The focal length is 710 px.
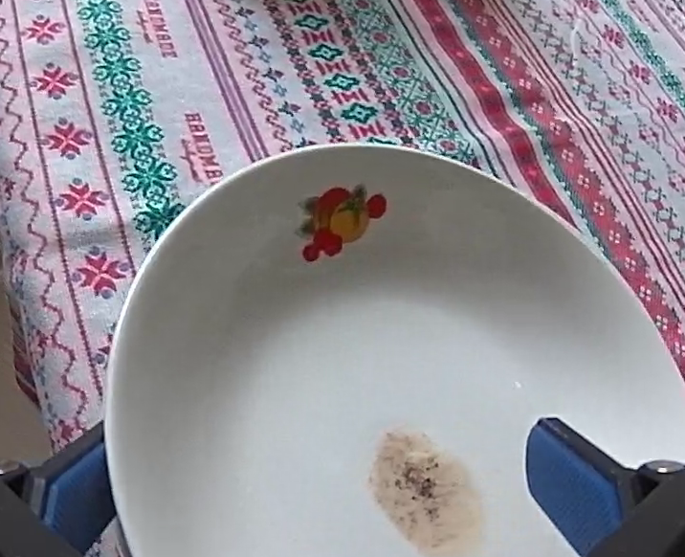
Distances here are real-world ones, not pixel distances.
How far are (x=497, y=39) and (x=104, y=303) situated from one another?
238 millimetres

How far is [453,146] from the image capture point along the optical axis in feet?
0.962

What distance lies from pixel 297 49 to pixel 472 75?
0.085m

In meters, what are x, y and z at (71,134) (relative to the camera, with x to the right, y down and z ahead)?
(-0.098, -0.052, 0.242)

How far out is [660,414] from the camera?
17.5 cm

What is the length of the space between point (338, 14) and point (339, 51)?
0.023m

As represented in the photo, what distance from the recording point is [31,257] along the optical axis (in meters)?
0.217

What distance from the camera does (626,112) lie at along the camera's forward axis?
35.2cm

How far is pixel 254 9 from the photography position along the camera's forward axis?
299 millimetres

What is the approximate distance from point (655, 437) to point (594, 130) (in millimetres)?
203

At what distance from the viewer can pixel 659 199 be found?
1.074 ft

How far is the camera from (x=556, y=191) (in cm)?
30.3

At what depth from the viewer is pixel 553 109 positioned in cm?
33.2

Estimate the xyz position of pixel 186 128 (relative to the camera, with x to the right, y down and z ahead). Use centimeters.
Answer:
(-5.8, -5.5, 25.7)

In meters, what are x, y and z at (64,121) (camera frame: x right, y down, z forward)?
(-0.102, -0.057, 0.243)

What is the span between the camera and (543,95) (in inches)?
13.14

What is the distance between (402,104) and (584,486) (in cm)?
21.3
